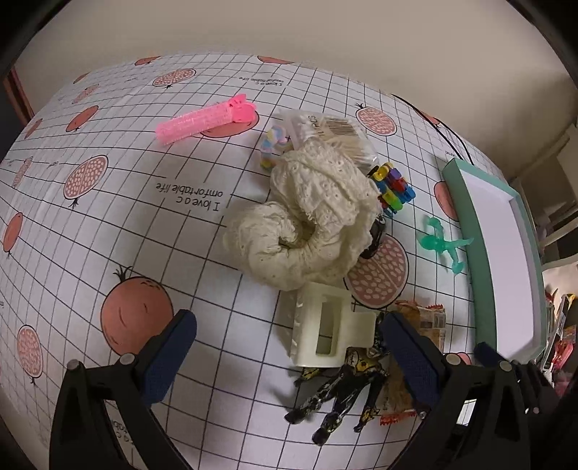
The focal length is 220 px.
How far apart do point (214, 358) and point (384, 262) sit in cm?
15.6

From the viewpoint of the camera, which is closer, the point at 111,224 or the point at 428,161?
the point at 111,224

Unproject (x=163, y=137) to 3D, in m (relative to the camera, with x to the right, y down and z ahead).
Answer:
(-0.129, -0.115, 0.183)

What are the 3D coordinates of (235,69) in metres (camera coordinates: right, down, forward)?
(-0.084, -0.286, 0.263)

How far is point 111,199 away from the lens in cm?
16.1

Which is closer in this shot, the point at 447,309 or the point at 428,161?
the point at 447,309

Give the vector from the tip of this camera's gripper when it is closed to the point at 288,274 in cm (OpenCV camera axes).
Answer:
(0.1, -1.9, 0.2)

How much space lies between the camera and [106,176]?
168 mm

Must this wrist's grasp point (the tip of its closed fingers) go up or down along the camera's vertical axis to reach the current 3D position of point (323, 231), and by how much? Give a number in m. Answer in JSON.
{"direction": "up", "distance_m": 0.045}

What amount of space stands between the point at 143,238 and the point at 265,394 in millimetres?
153

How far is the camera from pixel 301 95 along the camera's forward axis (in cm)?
25.0

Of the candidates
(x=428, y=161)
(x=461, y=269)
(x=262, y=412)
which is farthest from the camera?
(x=428, y=161)

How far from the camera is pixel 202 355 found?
134mm

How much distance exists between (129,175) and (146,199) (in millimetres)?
43

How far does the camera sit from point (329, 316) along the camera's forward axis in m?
0.131

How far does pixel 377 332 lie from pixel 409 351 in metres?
0.057

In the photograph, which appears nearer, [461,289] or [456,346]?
[456,346]

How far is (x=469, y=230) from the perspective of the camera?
0.186 m

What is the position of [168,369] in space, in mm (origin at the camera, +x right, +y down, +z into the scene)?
(-48, 49, 71)

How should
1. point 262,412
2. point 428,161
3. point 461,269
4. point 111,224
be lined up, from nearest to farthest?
point 262,412 → point 111,224 → point 461,269 → point 428,161

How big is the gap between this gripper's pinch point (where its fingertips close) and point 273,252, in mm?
33

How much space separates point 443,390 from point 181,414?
0.535ft

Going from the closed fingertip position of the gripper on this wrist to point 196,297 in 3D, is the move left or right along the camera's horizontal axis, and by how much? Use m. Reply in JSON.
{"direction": "left", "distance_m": 0.065}

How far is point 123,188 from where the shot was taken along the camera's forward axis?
0.548 feet

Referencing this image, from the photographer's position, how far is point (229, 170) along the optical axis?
0.189 m

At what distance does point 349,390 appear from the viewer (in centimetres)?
11.2

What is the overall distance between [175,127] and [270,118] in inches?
4.20
